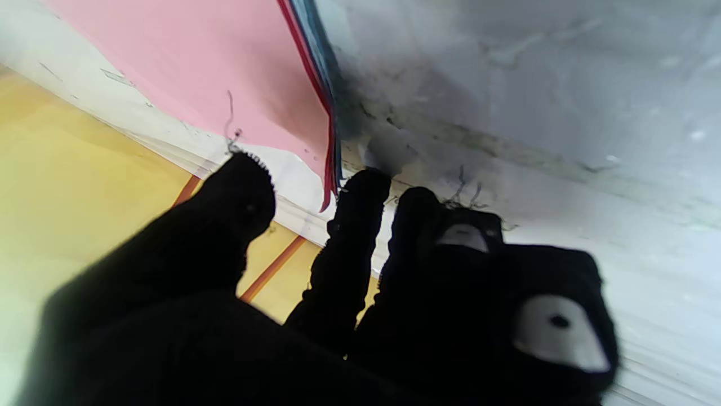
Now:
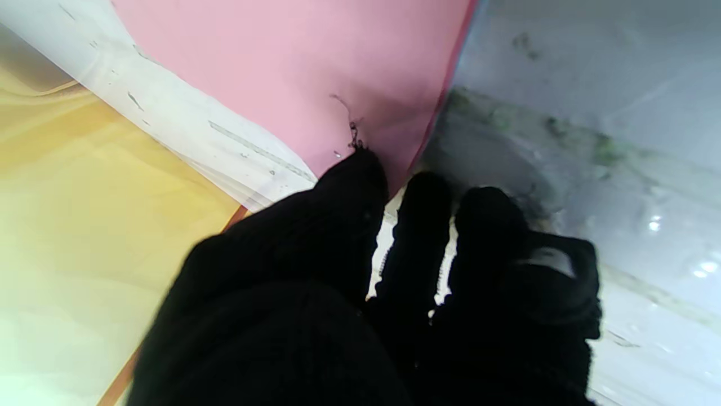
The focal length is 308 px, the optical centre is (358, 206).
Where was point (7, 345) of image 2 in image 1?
out of view
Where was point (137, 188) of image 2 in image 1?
[81, 168]
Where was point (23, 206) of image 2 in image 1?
out of view
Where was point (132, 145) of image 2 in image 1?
[72, 125]
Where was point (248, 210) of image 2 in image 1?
[200, 179]
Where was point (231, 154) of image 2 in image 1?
[145, 108]
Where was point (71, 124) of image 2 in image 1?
[5, 110]
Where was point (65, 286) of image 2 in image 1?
[18, 270]
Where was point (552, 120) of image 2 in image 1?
moved
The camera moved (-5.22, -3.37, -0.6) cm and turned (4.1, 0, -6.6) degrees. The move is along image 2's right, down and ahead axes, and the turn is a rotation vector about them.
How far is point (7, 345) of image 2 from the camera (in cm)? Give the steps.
In image 1: out of view, so can't triangulate
Depth by eye ≈ 26.7 cm
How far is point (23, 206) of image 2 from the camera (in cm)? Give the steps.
In image 1: out of view, so can't triangulate
Depth by eye ≈ 30.9 cm
